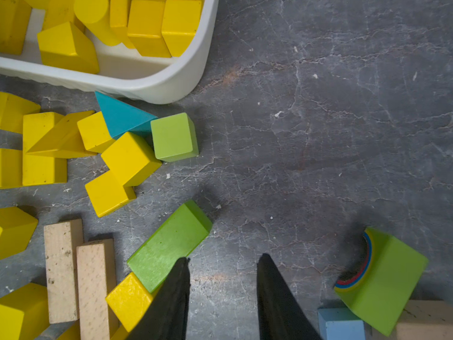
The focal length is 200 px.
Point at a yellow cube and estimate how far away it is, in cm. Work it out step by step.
Location: (128, 299)
Opposite edges: (115, 314), (145, 289)
Span in pixels = sqrt((145 - 115)^2 + (314 - 289)^2) = 39 px
Actual span: about 2.8 cm
Depth = focal length * actual span / span in pixels = 200 * 2.8 / 39 = 14.4 cm
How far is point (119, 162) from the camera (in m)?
0.158
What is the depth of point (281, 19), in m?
0.192
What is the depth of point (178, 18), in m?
0.161
